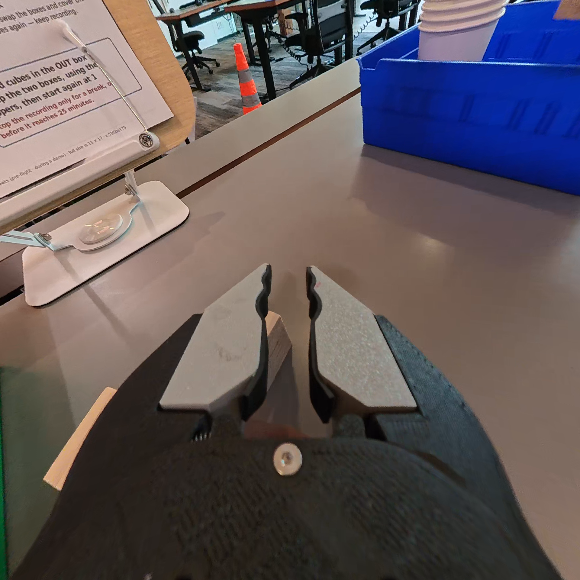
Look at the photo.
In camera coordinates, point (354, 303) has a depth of 101 millimeters.
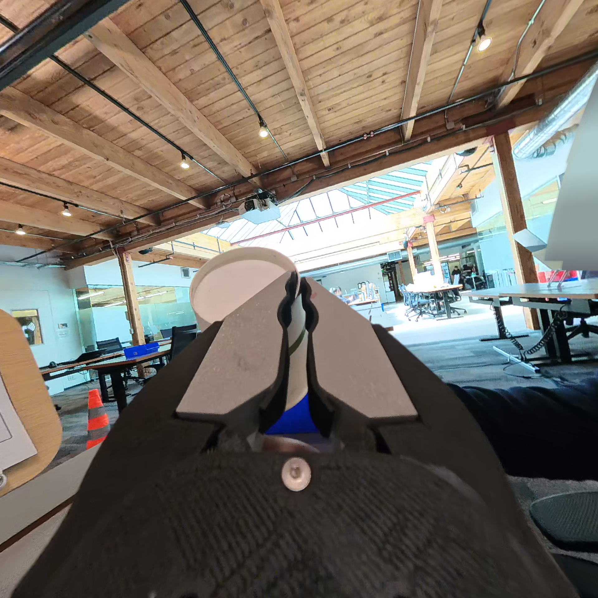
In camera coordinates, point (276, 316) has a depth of 98 millimeters.
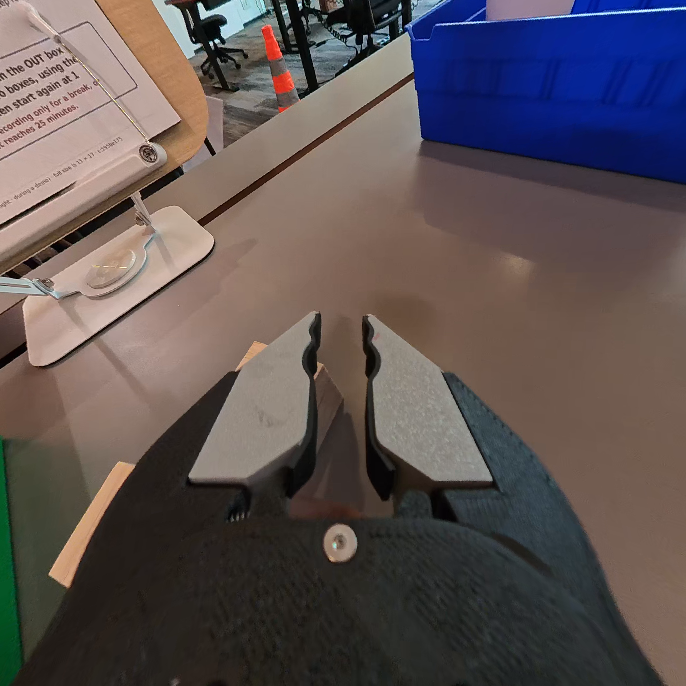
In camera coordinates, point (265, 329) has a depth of 251 millimeters.
